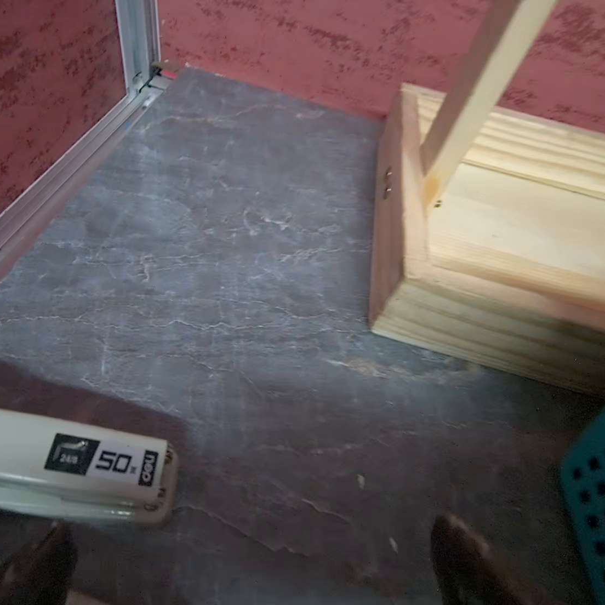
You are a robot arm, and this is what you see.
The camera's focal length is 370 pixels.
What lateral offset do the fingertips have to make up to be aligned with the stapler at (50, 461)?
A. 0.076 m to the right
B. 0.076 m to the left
B.
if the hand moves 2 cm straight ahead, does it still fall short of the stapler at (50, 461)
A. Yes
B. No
A.
